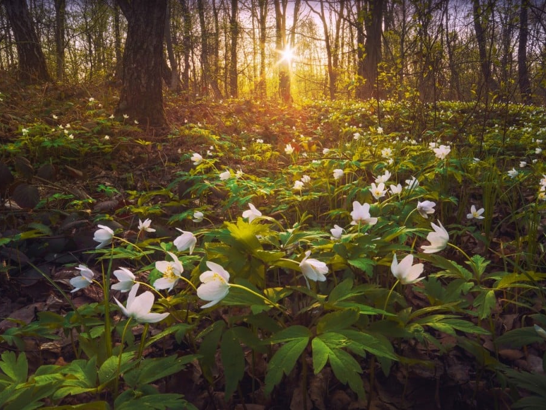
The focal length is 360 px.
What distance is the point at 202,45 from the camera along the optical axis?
49.4ft

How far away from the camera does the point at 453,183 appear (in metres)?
3.32

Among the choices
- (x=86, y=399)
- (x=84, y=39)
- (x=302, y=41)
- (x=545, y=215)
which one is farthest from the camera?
(x=302, y=41)

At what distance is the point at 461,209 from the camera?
8.56 ft

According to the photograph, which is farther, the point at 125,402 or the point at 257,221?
the point at 257,221

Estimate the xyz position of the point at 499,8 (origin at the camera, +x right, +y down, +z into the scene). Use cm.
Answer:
(275, -238, 442)

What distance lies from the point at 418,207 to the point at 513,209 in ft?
3.87

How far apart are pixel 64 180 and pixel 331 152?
3.02m

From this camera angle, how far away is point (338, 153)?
358 cm

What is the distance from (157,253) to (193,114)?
542 centimetres

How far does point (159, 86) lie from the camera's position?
576 centimetres

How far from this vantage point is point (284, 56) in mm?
17597

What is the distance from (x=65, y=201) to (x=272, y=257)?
9.95ft

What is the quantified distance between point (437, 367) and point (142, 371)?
44.7 inches

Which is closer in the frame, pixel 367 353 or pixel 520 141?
pixel 367 353

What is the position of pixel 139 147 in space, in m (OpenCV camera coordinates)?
(-1.89, -0.81, 5.14)

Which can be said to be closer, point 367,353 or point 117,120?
point 367,353

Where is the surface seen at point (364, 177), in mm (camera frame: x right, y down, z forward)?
(869, -262, 3440)

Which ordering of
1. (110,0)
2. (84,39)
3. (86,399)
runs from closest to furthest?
(86,399) < (110,0) < (84,39)

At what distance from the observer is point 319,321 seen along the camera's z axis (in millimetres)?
1026

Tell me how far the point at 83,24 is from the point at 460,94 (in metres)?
15.9

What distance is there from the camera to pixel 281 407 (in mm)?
1336

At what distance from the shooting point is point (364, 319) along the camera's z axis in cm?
112
